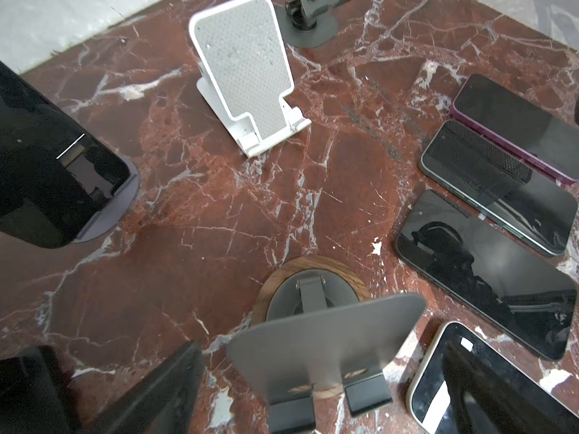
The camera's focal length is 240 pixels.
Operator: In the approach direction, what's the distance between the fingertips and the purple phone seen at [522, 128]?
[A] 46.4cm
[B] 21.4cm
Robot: B
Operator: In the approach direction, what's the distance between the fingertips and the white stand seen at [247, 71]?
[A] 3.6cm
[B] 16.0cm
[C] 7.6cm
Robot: B
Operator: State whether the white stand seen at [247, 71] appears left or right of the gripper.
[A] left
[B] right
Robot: A
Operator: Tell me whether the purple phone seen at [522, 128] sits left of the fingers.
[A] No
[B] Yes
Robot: A
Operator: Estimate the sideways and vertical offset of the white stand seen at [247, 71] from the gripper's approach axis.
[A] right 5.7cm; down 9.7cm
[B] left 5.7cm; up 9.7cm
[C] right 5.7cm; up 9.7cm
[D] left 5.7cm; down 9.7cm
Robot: B
